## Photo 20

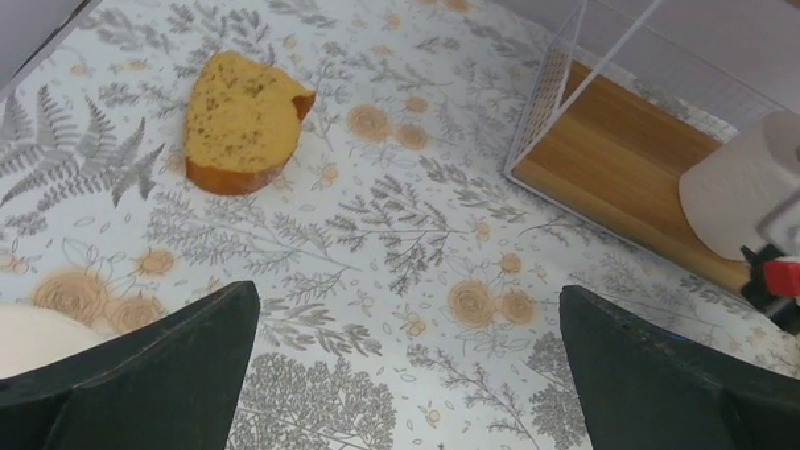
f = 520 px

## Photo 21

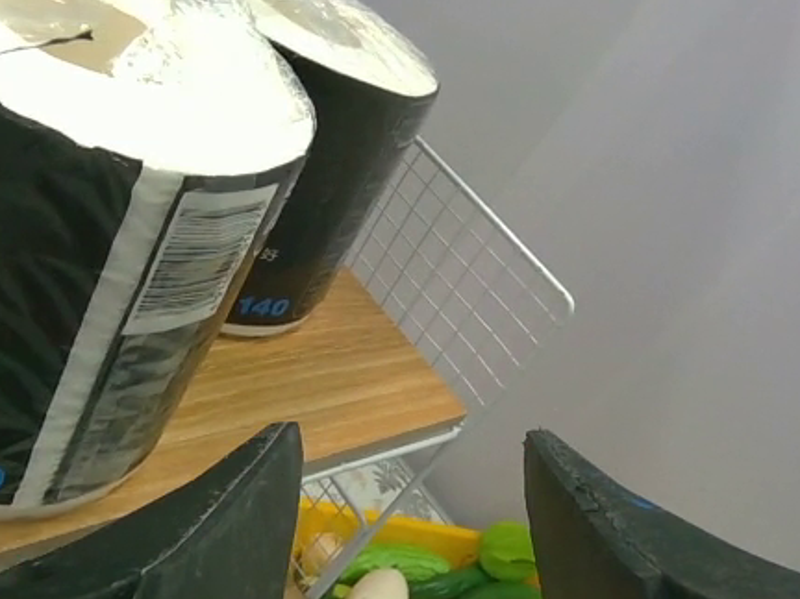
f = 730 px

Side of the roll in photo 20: right.
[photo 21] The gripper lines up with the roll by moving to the left.
